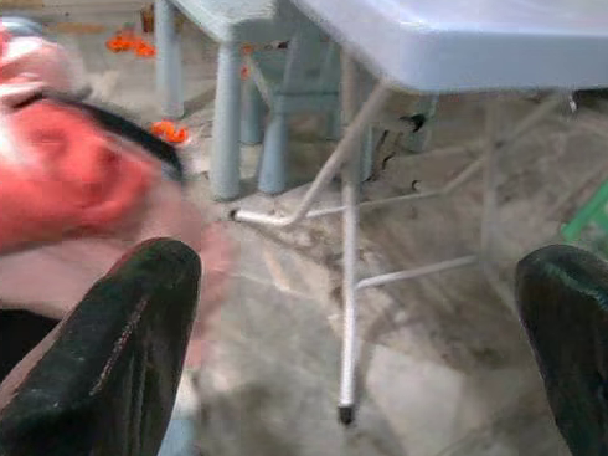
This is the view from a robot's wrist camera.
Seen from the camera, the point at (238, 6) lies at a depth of 1.108 metres.
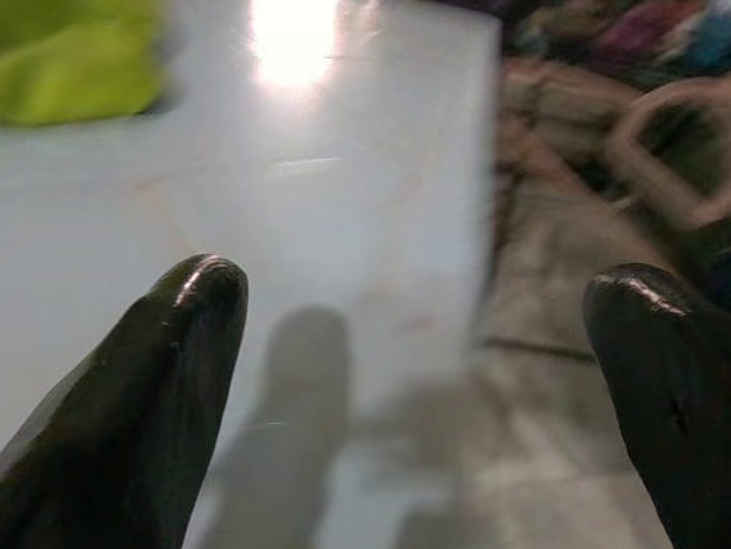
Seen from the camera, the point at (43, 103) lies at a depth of 0.209 metres.
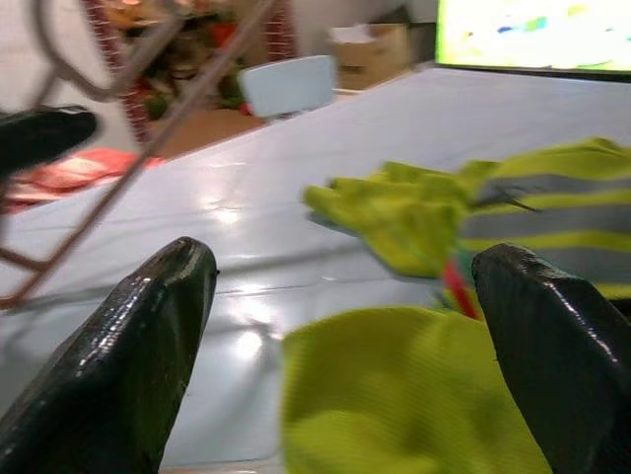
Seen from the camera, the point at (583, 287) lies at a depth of 0.072 metres.
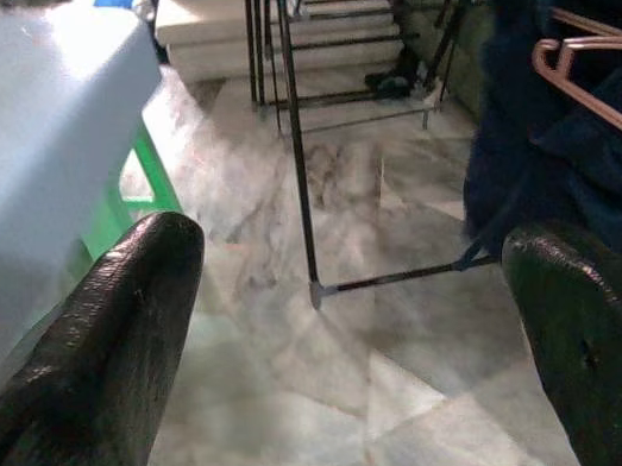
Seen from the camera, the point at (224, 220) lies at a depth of 1.218 metres.
